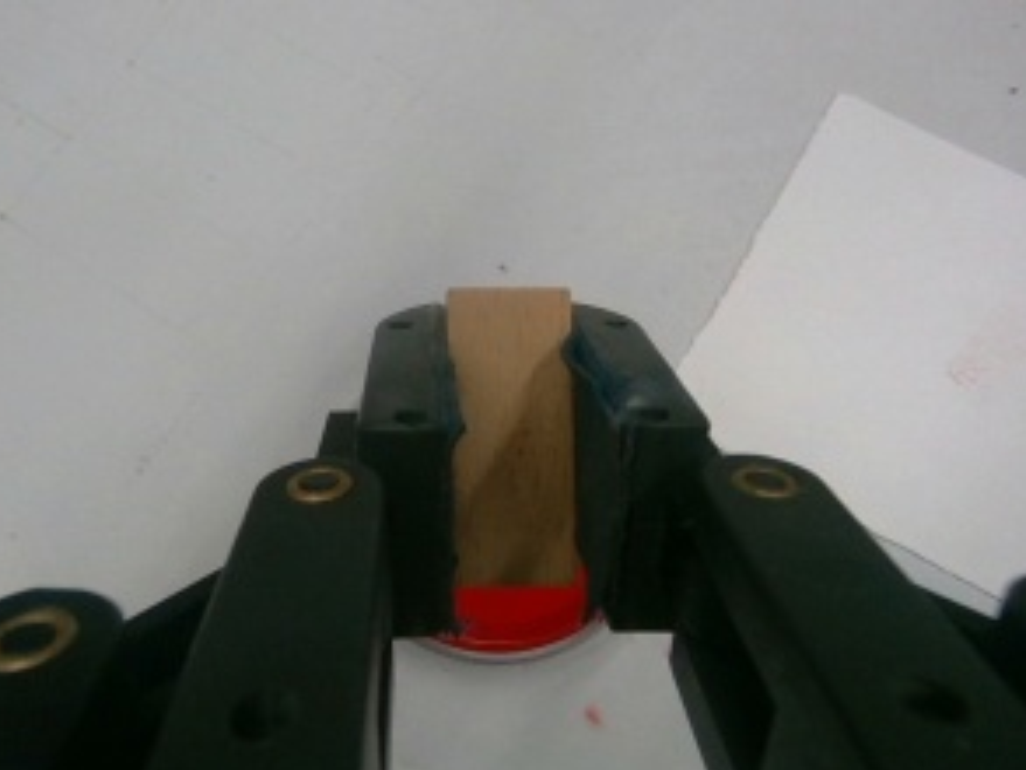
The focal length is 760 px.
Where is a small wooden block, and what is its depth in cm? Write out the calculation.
Pixel: (505, 323)
Edge pixels: (507, 290), (519, 581)
Span in the image = sqrt((519 - 507)**2 + (581 - 290)**2) = 291 px
Real span ~ 3.8 cm
Distance from the camera = focal length * real span / span in the image = 760 * 3.8 / 291 = 9.9 cm
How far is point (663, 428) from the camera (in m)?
0.08
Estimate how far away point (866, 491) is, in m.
0.19
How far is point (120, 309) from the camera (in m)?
0.21
